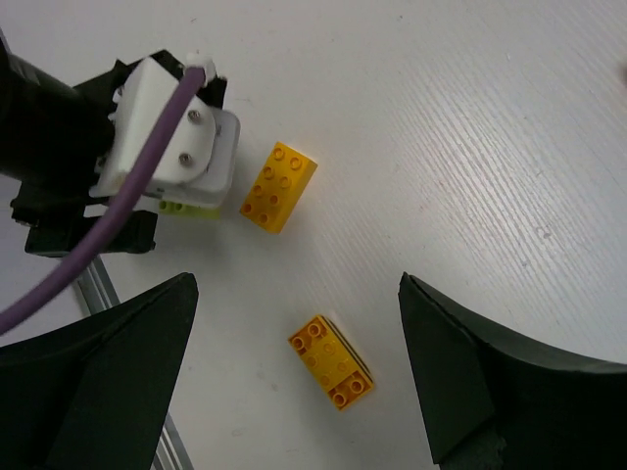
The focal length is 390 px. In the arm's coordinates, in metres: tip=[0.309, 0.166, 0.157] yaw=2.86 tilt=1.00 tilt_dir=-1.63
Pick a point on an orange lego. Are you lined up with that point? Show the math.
Orange lego: pixel (286, 173)
Going straight down, the gripper lands at: (366, 277)
Offset right in the image ≈ -0.058 m
Offset up in the image ≈ 0.077 m
Image right, in the arm's axes = (cos(yaw), sin(yaw)) = (cos(2.86), sin(2.86)) = (-0.961, 0.278)
Image up, in the arm's axes = (-sin(yaw), cos(yaw)) = (-0.278, -0.961)
Move = offset right × image right + offset up × image up = -0.058 × (-0.961, 0.278) + 0.077 × (-0.278, -0.961) = (0.034, -0.090) m
New position = tip + move = (0.309, 0.166) + (0.034, -0.090) = (0.343, 0.076) m
Length of the move = √(0.034² + (-0.090)²) = 0.096 m
Lined up (within 0.02 m)? 0.096 ≥ 0.02, so no
